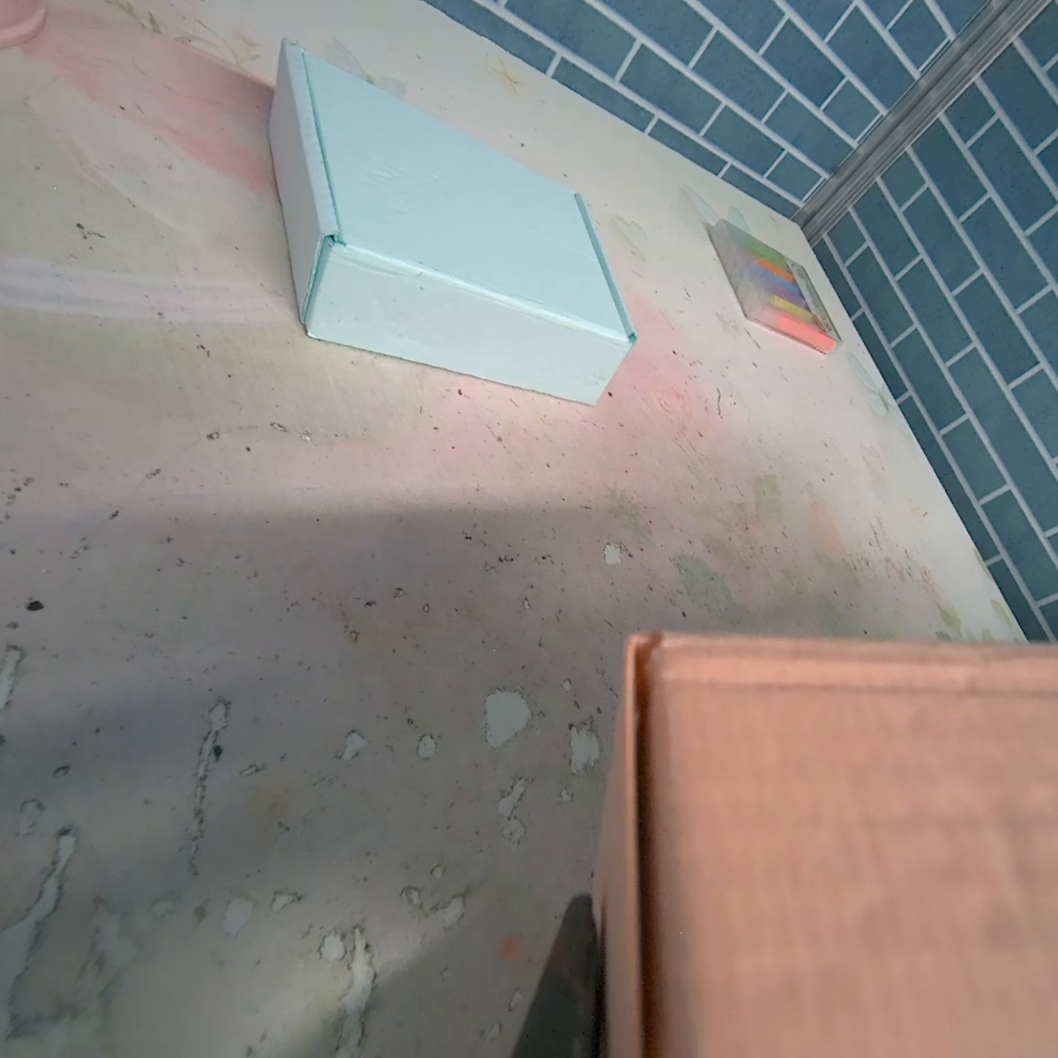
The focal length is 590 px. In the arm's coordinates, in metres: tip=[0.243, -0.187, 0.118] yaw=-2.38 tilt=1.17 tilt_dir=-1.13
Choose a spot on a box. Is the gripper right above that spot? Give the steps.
Box: pixel (443, 251)
Where the gripper would land: (374, 964)
Gap right in the picture ≈ -0.039 m (as if seen from straight overhead; perspective puts the point's pixel right of the landing spot)
Gap up in the picture ≈ 0.232 m
Picture right, in the arm's axes = (cos(yaw), sin(yaw)) = (cos(-2.38), sin(-2.38)) = (-0.724, -0.690)
Picture up, in the arm's axes = (-sin(yaw), cos(yaw)) = (0.690, -0.724)
Move = gap right × picture right + gap up × picture up = -0.039 × (-0.724, -0.690) + 0.232 × (0.690, -0.724) = (0.188, -0.141) m
Goal = tip + move = (0.243, -0.187) + (0.188, -0.141) = (0.431, -0.328) m
Distance to move = √(0.188² + (-0.141)²) = 0.235 m
Lined up (within 0.02 m)? 0.235 ≥ 0.02, so no
